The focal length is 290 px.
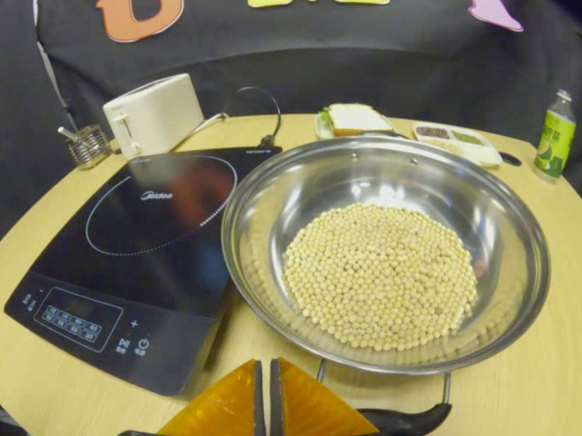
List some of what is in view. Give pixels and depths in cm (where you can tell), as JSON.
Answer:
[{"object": "table", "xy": [568, 298]}, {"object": "small tray", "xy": [459, 141], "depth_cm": 43.6}]

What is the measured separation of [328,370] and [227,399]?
11.6 centimetres

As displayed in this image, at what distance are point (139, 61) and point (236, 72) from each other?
30.6 centimetres

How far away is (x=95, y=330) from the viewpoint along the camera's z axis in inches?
6.22

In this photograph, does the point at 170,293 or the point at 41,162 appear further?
the point at 41,162

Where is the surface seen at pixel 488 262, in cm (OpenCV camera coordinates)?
(19.1, 4.0, 22.0)

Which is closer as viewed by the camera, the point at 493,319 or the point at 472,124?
the point at 493,319

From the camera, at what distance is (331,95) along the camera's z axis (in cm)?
67.3

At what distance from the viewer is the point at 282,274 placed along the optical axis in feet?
0.78

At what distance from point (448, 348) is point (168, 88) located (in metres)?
0.61

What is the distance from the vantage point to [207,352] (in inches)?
6.29

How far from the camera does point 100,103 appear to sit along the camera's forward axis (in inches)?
27.03

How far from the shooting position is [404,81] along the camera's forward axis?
601 millimetres

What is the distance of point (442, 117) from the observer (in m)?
0.64

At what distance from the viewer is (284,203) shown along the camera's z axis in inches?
11.31

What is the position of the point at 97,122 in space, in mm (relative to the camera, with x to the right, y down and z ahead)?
(-614, -387, 724)

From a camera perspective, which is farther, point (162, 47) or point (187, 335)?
point (162, 47)

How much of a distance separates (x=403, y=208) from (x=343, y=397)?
0.22m
